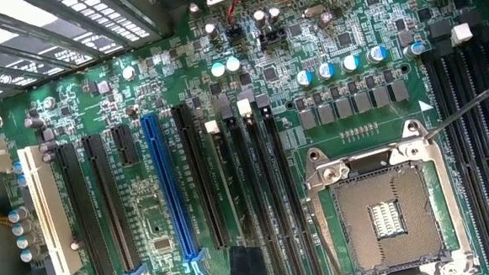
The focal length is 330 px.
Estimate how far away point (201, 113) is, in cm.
20.2
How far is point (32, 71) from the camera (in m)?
0.194
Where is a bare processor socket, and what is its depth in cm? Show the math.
Location: (384, 216)
Edges: (373, 172), (403, 269)
Size in pixels = sqrt((403 - 373)**2 + (269 - 172)**2) = 102 px
True size ~ 5.8 cm
Depth = focal length * true size / size in pixels = 330 * 5.8 / 102 = 18.8 cm
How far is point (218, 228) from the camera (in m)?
0.197
